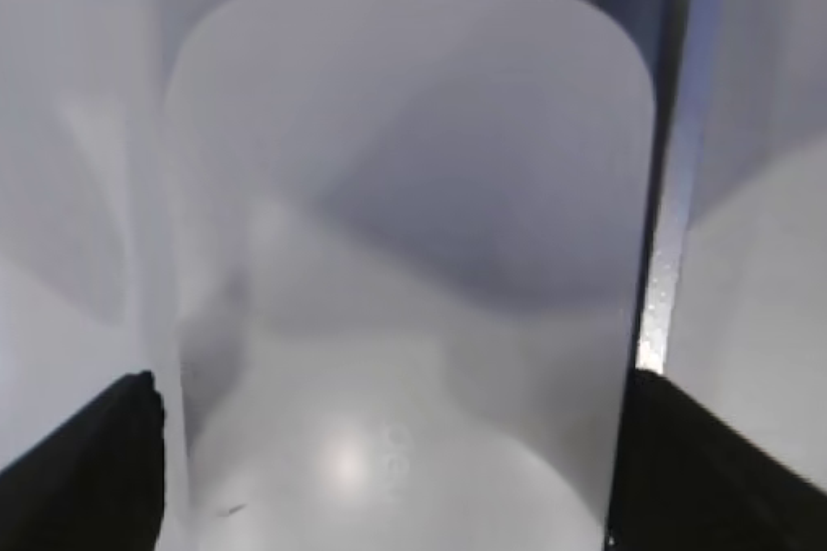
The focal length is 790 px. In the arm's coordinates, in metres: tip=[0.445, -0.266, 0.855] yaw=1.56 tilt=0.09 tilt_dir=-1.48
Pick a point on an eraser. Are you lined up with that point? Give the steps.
Eraser: pixel (402, 267)
Spot straight below the gripper: (381, 420)
Offset right in the image ≈ 0.004 m
Offset up in the image ≈ 0.029 m
Image right, in the arm's axes = (cos(yaw), sin(yaw)) = (cos(1.56), sin(1.56)) = (0.011, 1.000)
Image up, in the arm's axes = (-sin(yaw), cos(yaw)) = (-1.000, 0.011)
Move = offset right × image right + offset up × image up = 0.004 × (0.011, 1.000) + 0.029 × (-1.000, 0.011) = (-0.029, 0.004) m
Goal = tip + move = (0.445, -0.266) + (-0.029, 0.004) = (0.416, -0.262) m
Distance to move = √((-0.029)² + 0.004²) = 0.029 m
Lined up (within 0.02 m)? 0.029 ≥ 0.02, so no
